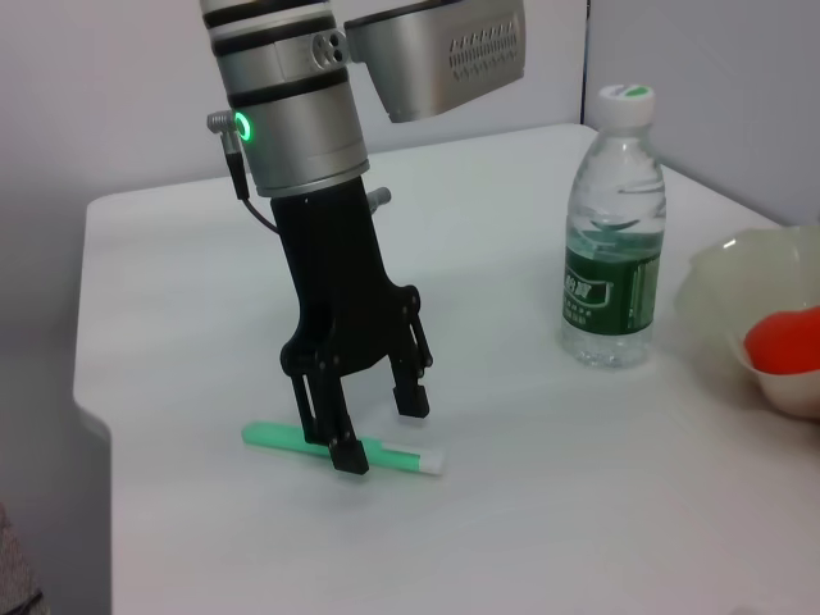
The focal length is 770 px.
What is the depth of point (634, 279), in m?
0.481
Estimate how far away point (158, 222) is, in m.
0.772
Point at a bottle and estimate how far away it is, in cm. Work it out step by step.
Position in the image: (616, 221)
Edge pixels: (601, 365), (630, 86)
Size in pixels = sqrt((630 - 601)**2 + (365 - 86)**2) = 281 px
Real size ~ 17.8 cm
Distance from the camera = focal length * real size / size in pixels = 770 * 17.8 / 281 = 48.8 cm
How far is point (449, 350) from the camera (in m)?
0.546
